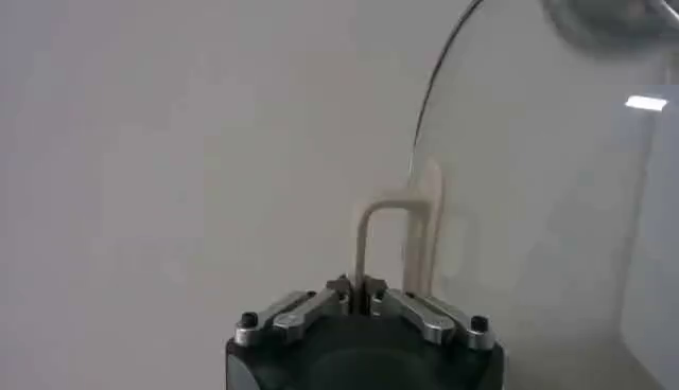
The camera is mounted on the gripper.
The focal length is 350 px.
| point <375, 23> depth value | 45.0 cm. |
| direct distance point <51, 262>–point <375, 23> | 62.5 cm. |
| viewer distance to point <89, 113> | 53.7 cm. |
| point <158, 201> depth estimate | 52.6 cm. |
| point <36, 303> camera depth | 57.9 cm. |
